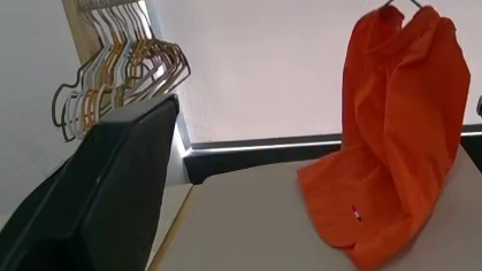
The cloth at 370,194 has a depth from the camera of 55 centimetres.
